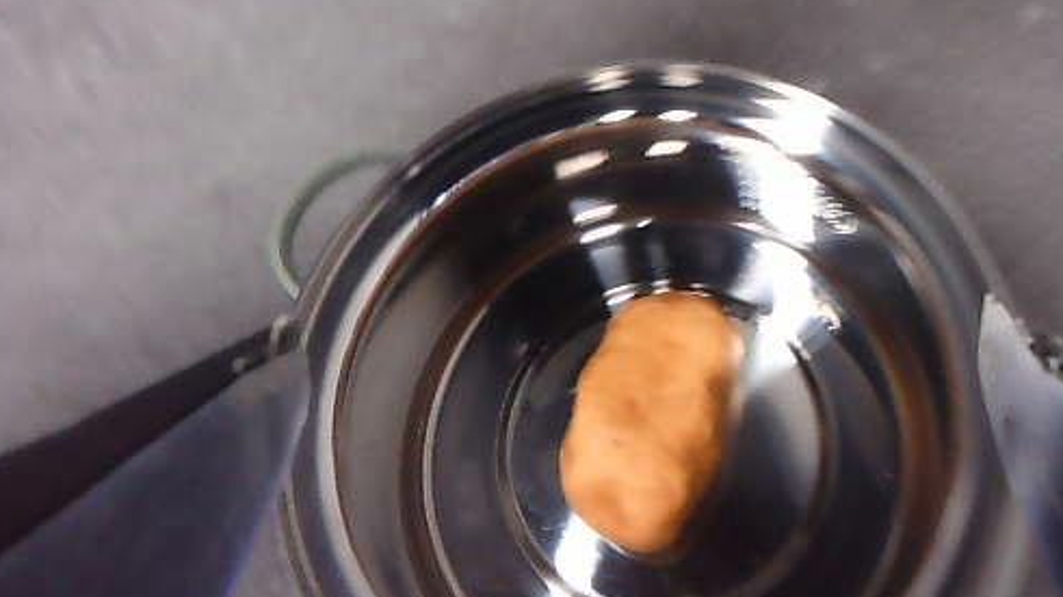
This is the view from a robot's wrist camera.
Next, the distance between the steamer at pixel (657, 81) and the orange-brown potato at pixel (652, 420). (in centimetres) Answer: Estimated: 12 cm.
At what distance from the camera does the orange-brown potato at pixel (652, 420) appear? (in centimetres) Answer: I'd say 33 cm.
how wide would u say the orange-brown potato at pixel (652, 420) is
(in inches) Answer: Roughly 2 in.
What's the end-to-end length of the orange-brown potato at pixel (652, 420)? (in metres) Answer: 0.09 m end to end.
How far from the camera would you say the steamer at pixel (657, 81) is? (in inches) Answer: Estimated at 14 in.
